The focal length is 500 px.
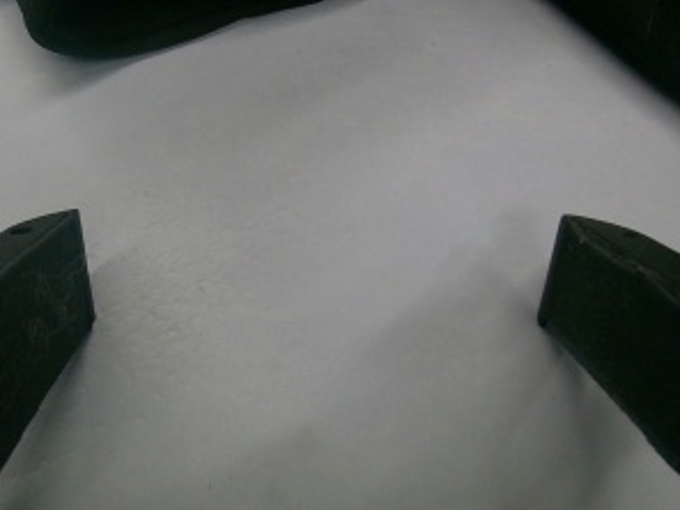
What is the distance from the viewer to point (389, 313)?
0.102 meters

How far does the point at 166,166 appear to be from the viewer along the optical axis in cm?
11.0

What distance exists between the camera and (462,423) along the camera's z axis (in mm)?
95

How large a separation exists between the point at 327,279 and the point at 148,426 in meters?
0.044

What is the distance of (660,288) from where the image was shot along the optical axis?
0.237 feet

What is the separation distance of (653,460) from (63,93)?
147mm

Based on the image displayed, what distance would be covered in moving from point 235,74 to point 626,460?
4.59 inches

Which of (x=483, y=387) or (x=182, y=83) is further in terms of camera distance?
(x=182, y=83)

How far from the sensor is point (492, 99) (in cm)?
12.9

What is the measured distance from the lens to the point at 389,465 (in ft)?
0.297

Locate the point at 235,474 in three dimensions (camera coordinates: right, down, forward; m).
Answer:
(-0.019, 0.039, 0.087)

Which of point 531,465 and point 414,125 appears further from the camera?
point 414,125

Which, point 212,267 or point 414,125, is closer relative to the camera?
point 212,267

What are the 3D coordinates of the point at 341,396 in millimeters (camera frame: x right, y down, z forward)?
(0, 26, 94)

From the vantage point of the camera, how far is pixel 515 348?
103 mm

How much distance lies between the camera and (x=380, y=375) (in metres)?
0.097

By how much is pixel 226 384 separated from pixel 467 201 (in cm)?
6.6

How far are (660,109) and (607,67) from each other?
17 millimetres

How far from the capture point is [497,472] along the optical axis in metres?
0.093

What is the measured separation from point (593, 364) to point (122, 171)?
0.099 meters

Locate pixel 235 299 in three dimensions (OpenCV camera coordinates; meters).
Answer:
(-0.021, 0.009, 0.099)
